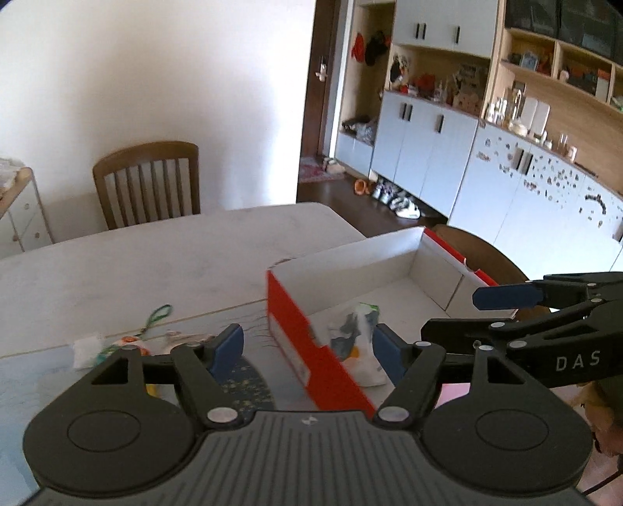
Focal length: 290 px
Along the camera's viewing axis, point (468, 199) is 182 cm out.
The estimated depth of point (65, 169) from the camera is 85 cm.
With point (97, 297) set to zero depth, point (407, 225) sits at 186 cm.
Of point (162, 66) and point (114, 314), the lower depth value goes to point (114, 314).
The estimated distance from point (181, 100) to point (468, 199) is 186 cm.
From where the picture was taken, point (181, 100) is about 97 cm away.
